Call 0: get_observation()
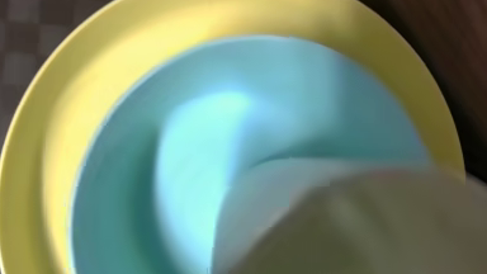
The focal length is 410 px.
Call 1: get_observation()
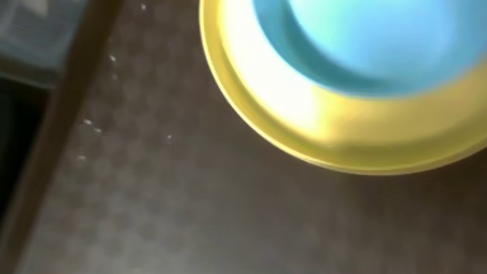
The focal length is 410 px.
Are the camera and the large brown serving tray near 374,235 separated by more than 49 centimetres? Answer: no
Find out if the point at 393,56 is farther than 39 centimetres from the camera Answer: no
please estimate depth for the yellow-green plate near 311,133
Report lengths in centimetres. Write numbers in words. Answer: twenty-three centimetres
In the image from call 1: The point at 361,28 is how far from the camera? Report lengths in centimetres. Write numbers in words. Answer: twenty-four centimetres
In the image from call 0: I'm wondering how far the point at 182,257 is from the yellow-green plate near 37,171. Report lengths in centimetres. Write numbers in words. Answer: seven centimetres
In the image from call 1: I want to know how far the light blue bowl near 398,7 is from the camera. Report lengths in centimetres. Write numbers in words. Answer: twenty-four centimetres
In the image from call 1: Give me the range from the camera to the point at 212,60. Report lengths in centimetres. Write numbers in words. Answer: twenty-four centimetres
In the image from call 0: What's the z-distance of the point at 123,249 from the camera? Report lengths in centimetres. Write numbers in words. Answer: sixteen centimetres
